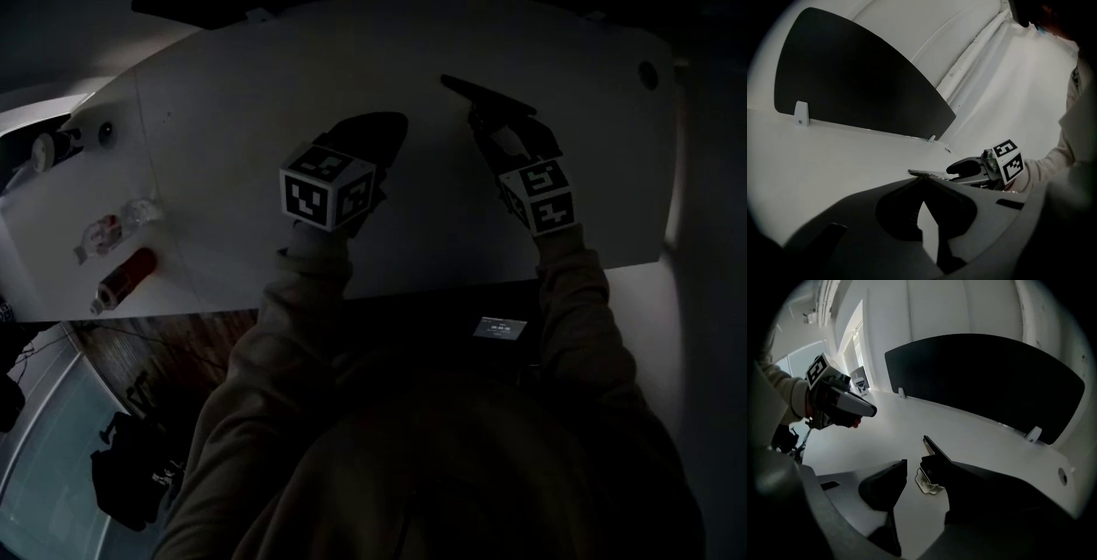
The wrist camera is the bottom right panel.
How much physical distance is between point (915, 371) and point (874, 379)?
1.987 ft

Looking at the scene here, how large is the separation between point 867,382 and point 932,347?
76.3 cm

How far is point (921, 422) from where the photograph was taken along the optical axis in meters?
0.277

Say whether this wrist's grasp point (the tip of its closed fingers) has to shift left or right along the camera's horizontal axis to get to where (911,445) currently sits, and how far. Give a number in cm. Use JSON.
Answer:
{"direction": "left", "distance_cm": 2.3}

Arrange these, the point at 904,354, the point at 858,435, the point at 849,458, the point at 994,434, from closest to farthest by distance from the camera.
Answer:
1. the point at 849,458
2. the point at 994,434
3. the point at 858,435
4. the point at 904,354

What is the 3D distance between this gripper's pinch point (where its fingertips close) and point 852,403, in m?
0.155

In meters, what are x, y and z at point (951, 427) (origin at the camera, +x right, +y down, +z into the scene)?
(0.088, 0.024, 0.246)

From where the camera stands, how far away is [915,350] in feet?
0.871

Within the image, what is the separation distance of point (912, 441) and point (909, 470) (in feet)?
0.255

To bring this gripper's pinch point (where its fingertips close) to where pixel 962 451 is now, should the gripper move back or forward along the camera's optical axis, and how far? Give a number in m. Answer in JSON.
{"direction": "forward", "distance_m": 0.073}

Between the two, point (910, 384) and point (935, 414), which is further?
point (910, 384)

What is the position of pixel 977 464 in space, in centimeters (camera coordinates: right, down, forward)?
(11.9, 9.7, 14.9)

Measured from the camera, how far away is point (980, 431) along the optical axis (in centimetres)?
22.3

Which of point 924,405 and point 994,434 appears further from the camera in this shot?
point 924,405

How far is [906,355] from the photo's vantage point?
0.300 m

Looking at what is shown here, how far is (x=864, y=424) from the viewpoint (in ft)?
0.945

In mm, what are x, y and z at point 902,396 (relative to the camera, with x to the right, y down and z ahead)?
(-116, -135, 449)

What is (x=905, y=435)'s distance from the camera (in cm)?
23.2

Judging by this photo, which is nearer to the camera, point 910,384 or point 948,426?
point 948,426

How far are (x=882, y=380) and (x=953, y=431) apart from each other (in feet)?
2.254

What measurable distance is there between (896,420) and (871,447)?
130 millimetres

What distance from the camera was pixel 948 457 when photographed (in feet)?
0.568

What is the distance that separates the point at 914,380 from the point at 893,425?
22.4 cm

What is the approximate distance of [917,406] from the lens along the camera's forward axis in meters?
0.366

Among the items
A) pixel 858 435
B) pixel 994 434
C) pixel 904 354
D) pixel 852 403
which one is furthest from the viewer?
pixel 904 354

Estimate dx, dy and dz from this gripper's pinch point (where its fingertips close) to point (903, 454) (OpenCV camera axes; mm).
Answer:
(-39, 28, 78)

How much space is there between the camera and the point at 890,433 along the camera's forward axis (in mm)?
243
